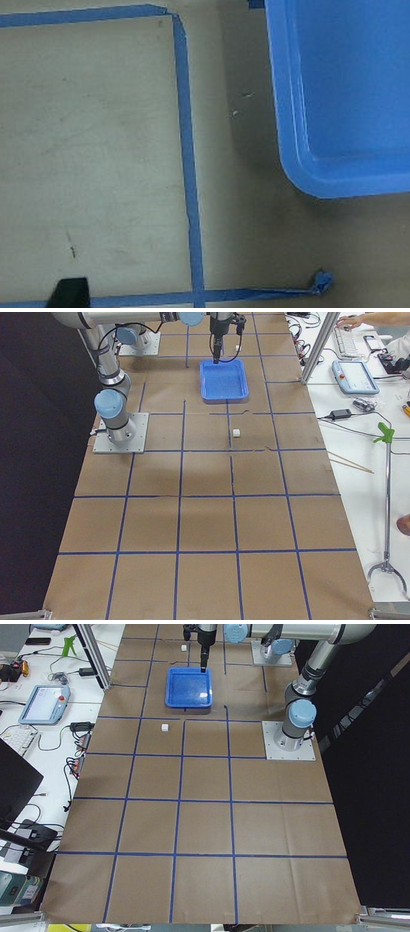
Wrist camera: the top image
the tray at <274, 34> separation from fingertips: 272mm
